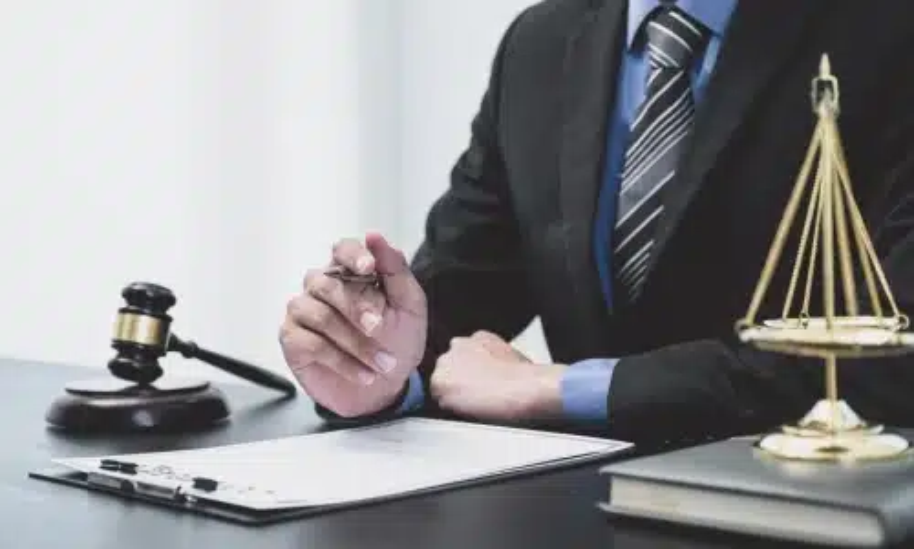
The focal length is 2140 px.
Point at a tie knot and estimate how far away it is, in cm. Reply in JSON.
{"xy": [673, 39], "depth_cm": 163.9}
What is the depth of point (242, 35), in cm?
242.5
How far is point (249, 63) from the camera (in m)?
2.434
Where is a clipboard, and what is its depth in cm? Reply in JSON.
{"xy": [260, 511], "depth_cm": 113.9}
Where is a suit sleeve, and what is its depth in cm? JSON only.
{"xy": [474, 240], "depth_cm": 181.4}
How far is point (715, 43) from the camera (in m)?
1.628
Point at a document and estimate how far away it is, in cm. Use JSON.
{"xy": [346, 462], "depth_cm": 128.1}
